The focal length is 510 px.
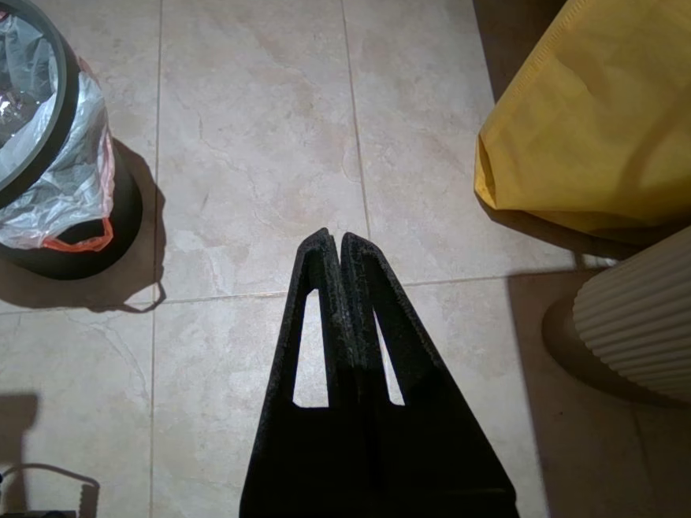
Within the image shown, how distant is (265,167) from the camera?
75.1cm

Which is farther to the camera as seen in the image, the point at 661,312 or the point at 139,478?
the point at 139,478

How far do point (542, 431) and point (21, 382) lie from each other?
0.677 meters

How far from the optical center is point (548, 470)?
0.639m

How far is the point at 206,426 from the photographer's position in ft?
2.088

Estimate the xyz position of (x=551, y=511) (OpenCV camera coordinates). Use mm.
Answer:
(243, 301, 624)

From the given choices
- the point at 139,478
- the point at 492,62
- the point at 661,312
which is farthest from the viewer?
the point at 492,62

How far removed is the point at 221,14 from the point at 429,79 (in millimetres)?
348

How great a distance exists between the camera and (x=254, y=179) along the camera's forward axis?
2.442 ft

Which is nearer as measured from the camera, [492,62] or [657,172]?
[657,172]

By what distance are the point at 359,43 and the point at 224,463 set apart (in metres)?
0.646

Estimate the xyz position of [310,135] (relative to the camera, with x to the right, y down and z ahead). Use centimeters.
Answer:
(-5.6, -18.7, 76.9)

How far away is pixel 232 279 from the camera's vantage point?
2.300 feet

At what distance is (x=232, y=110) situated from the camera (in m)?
0.767

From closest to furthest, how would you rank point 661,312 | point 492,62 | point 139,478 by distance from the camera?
1. point 661,312
2. point 139,478
3. point 492,62

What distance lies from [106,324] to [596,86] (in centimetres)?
64.6

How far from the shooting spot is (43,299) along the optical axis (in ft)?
2.230

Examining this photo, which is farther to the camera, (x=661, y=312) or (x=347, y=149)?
(x=347, y=149)

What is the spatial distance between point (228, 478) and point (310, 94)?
1.826 ft

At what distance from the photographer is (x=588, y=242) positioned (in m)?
0.735

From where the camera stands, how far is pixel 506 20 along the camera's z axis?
0.836m

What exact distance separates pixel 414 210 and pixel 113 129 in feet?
1.541

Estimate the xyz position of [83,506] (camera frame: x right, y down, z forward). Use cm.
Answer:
(-32.6, 30.8, 59.8)
